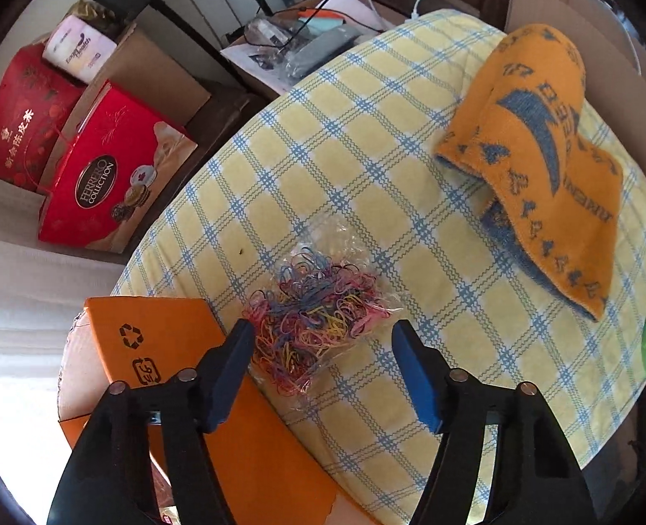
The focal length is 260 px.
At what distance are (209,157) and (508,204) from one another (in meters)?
0.51

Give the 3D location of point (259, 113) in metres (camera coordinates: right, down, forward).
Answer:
(-0.052, -0.122, 0.181)

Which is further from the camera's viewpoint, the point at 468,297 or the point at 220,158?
the point at 220,158

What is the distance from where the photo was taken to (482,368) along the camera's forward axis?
118 millimetres

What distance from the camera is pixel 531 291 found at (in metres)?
0.11

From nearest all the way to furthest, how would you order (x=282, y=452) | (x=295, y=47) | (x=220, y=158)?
(x=282, y=452), (x=220, y=158), (x=295, y=47)

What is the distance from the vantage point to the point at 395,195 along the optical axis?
0.474ft

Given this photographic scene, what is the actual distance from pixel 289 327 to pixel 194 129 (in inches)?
20.56

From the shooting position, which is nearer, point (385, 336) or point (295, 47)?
point (385, 336)

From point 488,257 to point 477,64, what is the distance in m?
0.16

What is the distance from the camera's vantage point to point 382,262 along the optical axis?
142 mm

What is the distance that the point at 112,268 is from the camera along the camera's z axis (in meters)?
0.36

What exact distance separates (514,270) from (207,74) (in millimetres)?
870

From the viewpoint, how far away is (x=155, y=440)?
0.224 ft

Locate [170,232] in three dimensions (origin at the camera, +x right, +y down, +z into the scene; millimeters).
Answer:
(-131, -26, 193)

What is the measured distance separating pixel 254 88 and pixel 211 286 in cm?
46.6

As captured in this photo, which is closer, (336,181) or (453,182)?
(453,182)

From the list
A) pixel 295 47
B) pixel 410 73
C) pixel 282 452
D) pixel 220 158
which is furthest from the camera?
pixel 295 47

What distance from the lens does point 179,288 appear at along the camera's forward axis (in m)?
0.18

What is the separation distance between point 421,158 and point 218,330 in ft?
0.57

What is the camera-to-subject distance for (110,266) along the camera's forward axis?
0.36 meters

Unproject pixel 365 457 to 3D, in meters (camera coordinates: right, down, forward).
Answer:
(0.027, 0.125, 0.130)

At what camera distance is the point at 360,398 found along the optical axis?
13.7cm
